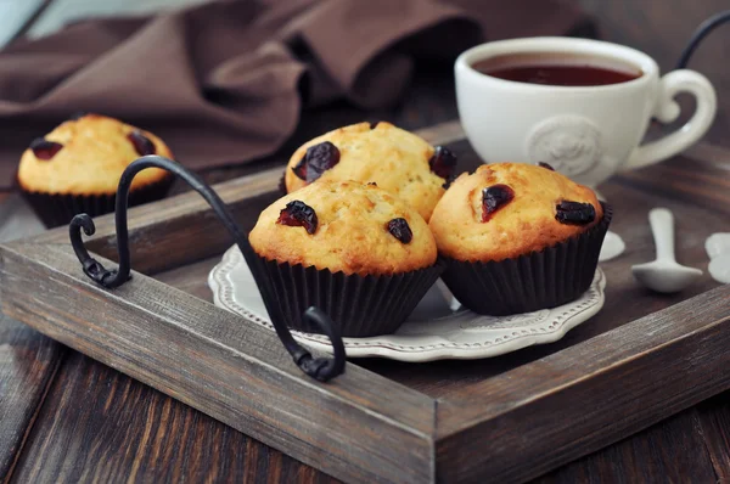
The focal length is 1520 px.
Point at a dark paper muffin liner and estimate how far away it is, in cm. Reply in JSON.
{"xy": [347, 297], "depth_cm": 56.9}
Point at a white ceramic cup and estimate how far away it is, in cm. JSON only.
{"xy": [577, 112], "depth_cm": 67.9}
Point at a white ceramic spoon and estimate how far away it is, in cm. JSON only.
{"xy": [666, 259], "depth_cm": 64.6}
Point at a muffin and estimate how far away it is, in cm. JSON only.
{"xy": [346, 255], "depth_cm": 56.5}
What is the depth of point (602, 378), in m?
0.523
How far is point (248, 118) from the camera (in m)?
0.855
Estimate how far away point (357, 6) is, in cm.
92.2
